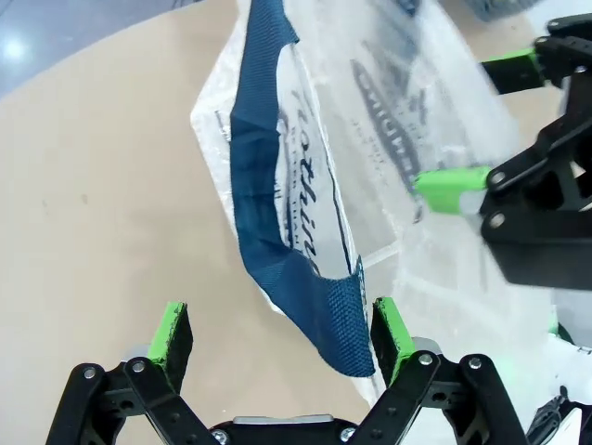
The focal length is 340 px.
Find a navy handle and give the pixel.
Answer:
[305,289]

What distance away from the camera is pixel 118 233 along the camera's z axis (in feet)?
1.11

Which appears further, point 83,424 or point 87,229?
point 87,229

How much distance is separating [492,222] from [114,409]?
13.6cm

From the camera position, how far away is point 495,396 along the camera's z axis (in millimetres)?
79

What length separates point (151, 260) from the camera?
34.4 centimetres

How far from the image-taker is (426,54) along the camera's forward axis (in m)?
0.14

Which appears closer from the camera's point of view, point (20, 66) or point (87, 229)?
point (87, 229)

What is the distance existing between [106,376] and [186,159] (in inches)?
11.96

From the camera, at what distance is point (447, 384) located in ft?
0.30

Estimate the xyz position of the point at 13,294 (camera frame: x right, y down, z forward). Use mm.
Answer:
(-341, 85, 297)

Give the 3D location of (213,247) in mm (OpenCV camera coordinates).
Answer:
(-90, 27, 361)

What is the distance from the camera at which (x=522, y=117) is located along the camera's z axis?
0.50 metres

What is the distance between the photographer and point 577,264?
7.4 centimetres

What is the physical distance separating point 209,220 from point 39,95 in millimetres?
287

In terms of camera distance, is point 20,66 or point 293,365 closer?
point 293,365

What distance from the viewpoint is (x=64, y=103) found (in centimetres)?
32.9

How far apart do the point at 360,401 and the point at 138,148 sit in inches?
16.29
